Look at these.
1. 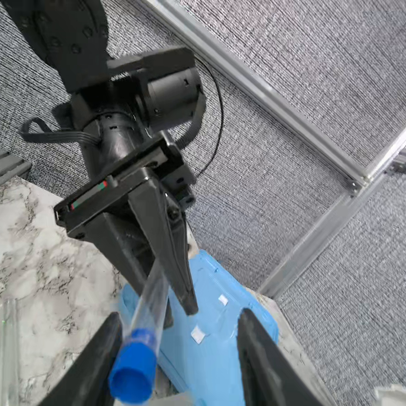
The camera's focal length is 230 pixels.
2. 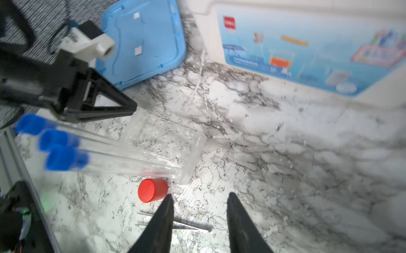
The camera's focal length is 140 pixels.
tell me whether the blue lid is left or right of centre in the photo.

Left.

